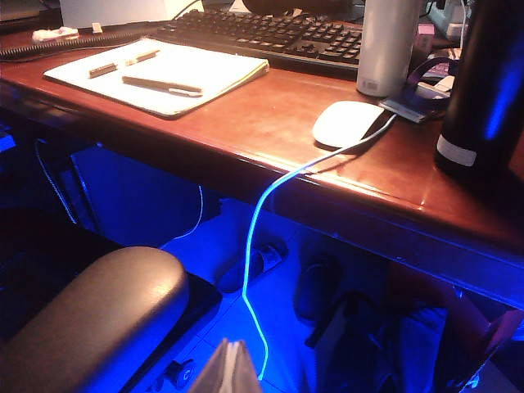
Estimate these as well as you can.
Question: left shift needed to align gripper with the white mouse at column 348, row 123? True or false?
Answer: False

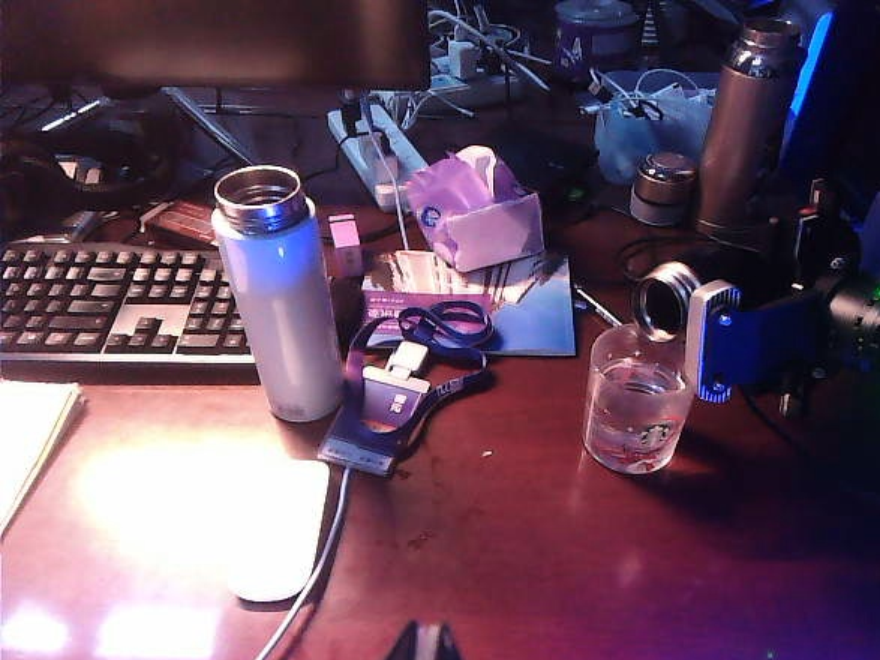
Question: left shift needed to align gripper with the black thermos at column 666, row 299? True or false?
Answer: False

